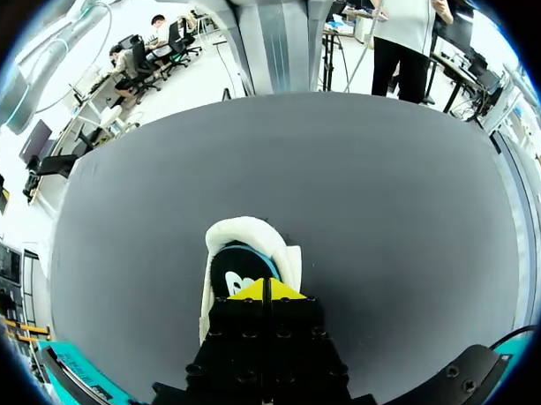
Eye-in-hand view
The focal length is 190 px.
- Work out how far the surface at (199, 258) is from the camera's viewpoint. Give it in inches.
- It's 9.2 inches away.
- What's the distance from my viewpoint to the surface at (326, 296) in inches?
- It's roughly 7.7 inches from the lens.
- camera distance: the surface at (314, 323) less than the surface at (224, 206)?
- Yes.
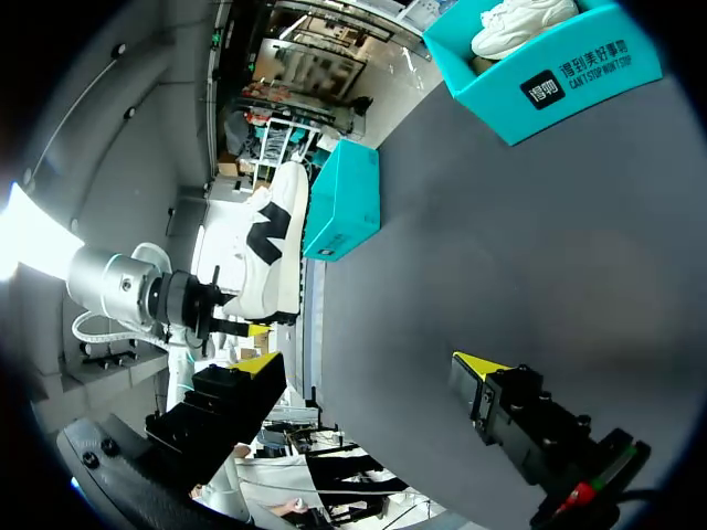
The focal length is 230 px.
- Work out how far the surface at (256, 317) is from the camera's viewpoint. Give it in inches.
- It's 11.7 inches away.
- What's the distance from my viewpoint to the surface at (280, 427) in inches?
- It's roughly 83.5 inches from the lens.
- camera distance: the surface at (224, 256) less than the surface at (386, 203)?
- No.
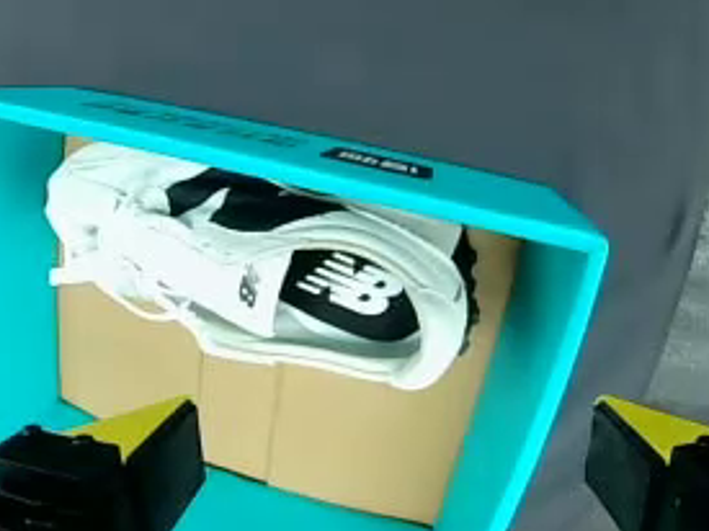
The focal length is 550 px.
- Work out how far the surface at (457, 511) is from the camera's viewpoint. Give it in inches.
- It's 13.8 inches away.
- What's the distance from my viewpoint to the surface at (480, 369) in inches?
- It's roughly 15.0 inches from the lens.
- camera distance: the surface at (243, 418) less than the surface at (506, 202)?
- No.
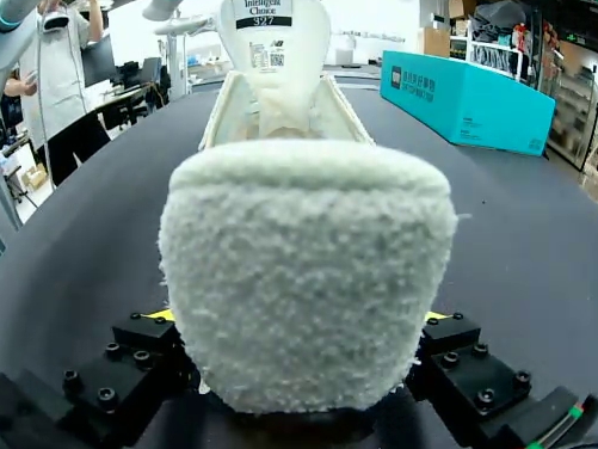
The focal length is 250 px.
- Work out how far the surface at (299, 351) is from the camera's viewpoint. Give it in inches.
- It's 1.9 inches away.
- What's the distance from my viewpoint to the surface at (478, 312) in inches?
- It's roughly 5.0 inches from the lens.
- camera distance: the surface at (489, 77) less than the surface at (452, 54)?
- Yes.
